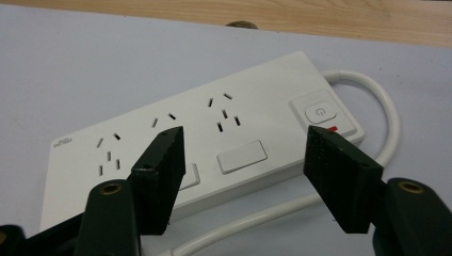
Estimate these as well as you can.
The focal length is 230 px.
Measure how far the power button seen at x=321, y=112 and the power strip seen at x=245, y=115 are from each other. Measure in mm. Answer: 49 mm.
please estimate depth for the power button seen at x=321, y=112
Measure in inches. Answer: 5.9 in.
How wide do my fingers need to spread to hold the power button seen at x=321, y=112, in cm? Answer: 1.7 cm.
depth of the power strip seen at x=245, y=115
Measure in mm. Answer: 161 mm.
